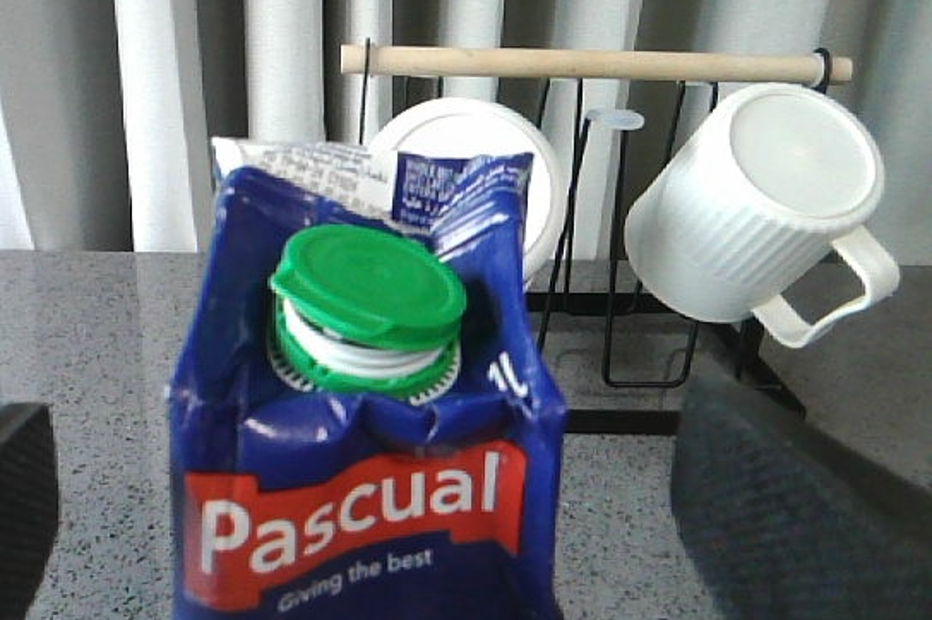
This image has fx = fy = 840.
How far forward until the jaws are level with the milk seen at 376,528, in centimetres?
0.7 centimetres
